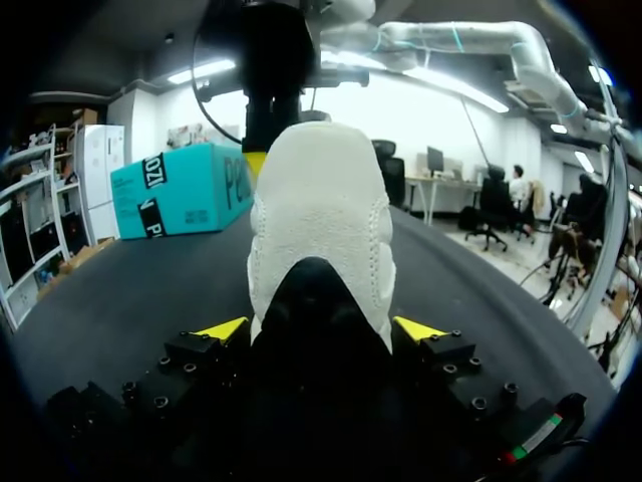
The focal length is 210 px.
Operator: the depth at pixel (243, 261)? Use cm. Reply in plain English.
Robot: From where the picture was taken, pixel (243, 261) is about 23.8 centimetres away.
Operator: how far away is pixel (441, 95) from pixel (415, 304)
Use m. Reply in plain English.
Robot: Going straight from pixel (415, 304) to pixel (441, 95) covers 4.060 metres.
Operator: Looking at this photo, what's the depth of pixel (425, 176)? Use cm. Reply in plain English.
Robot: Along the camera's viewing axis, pixel (425, 176) is 283.6 centimetres out.
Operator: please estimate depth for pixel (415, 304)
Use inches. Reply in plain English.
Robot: Along the camera's viewing axis, pixel (415, 304) is 6.2 inches out.
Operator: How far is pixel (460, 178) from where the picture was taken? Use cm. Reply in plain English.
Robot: From the viewpoint of this photo, pixel (460, 178) is 273.5 centimetres away.
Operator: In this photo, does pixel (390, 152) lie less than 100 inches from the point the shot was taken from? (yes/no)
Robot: yes
